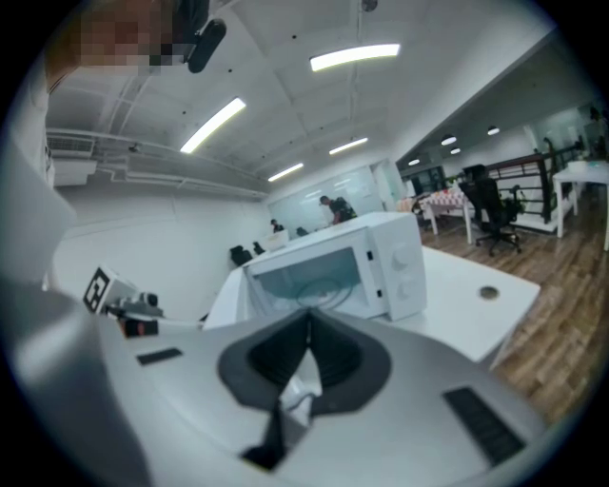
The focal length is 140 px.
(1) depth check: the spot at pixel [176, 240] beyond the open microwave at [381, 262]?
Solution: yes
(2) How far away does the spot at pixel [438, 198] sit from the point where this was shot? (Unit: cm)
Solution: ~200.4 cm
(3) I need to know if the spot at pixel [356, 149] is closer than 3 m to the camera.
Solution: no
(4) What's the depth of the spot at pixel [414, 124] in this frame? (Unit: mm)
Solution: ~2526 mm
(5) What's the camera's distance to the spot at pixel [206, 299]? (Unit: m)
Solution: ~2.542 m
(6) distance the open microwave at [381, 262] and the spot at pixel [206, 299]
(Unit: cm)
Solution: ~346.3 cm
